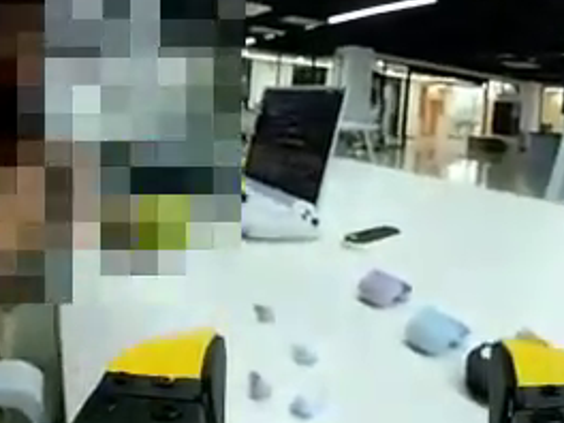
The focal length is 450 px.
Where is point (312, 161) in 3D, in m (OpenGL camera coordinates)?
(0.057, 0.093, -0.836)

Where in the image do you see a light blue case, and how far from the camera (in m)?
(434, 330), 0.400 m

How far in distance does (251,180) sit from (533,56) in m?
5.036

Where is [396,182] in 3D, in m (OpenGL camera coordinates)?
(0.356, 0.087, -1.380)

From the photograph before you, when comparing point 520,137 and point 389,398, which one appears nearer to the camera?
point 389,398

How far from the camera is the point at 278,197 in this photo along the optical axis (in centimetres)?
92.4

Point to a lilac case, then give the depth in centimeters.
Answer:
(383,287), 51.1 centimeters

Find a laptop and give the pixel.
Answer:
(285, 159)

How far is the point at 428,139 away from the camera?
5111mm

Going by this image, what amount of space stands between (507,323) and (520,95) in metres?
5.325

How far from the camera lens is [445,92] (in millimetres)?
4984

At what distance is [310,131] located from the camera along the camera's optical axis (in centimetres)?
86.4

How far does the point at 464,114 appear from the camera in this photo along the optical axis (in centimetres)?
499.3

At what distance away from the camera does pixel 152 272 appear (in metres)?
0.569

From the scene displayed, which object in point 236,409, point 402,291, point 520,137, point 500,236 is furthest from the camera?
point 520,137

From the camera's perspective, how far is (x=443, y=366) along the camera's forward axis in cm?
37.6

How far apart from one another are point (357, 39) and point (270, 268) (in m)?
4.938

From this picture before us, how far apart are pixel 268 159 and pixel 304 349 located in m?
0.635

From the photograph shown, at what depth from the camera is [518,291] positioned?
0.537 metres

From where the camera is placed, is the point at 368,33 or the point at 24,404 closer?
the point at 24,404
